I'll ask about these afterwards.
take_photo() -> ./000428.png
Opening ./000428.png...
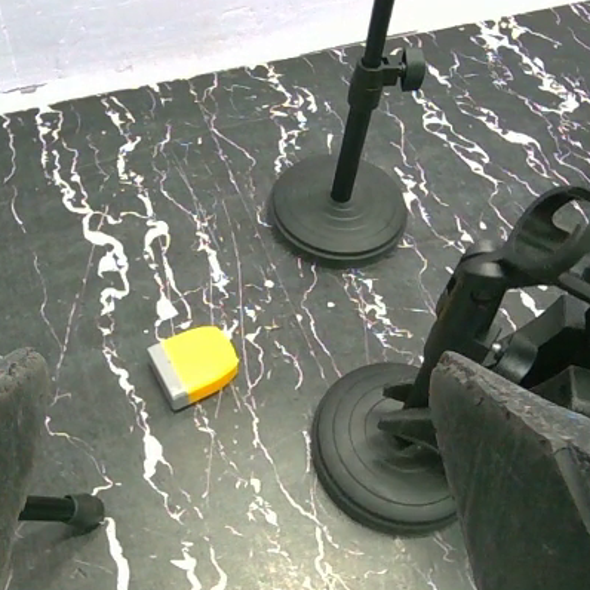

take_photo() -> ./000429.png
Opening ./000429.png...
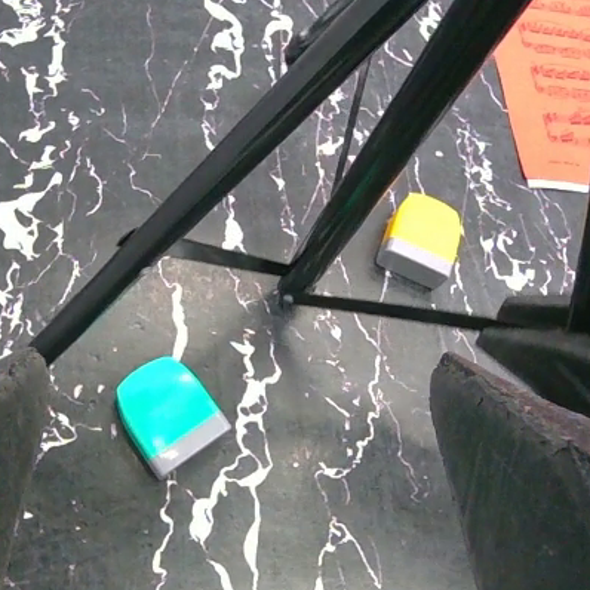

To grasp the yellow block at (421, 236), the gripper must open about 0.05 metres.
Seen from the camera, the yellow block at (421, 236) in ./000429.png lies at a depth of 0.39 metres.
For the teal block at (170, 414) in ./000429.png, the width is 0.04 metres.
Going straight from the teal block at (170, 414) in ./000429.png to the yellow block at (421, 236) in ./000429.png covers 0.19 metres.
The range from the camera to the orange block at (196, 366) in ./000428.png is 0.42 metres.
